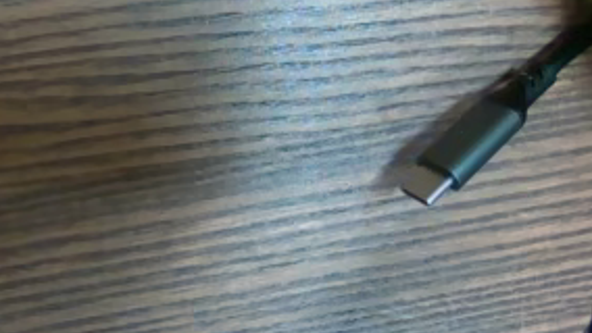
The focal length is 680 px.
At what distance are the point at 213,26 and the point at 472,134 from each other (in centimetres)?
5.9

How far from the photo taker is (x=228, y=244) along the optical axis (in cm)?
15.1

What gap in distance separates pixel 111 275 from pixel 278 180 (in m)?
0.04

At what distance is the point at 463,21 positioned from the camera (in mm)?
153

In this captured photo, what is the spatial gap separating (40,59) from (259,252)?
63 mm

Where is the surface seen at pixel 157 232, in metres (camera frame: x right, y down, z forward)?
(-0.030, 0.014, 0.148)

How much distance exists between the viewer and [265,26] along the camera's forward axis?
0.15 m

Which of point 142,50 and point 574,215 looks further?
point 574,215

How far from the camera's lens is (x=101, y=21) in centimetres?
14.0

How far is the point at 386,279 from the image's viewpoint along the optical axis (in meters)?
0.16

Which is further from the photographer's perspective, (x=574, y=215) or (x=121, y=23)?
(x=574, y=215)

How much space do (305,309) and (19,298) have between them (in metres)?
0.06

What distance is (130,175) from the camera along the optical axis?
5.71 inches

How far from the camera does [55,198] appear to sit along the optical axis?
0.14 metres

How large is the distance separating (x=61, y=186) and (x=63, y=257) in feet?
0.05

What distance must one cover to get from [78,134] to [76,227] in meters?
0.02

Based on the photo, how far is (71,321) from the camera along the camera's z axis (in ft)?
0.48

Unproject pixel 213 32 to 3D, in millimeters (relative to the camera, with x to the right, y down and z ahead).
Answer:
(-18, -29, 144)

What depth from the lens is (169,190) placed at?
0.15m

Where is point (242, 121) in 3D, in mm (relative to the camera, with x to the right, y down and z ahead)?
(-12, -10, 148)
